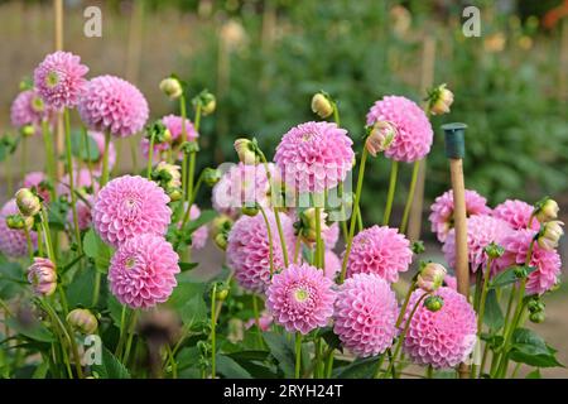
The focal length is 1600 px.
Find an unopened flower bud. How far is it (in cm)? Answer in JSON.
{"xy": [42, 277], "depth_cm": 169.7}
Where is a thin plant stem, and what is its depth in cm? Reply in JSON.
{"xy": [410, 197], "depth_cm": 189.6}
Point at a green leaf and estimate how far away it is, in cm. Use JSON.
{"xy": [282, 352], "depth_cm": 181.4}
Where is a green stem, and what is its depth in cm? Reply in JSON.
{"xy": [354, 215], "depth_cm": 177.1}
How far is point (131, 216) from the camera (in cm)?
169.6
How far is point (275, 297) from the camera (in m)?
1.68
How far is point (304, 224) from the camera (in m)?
1.80
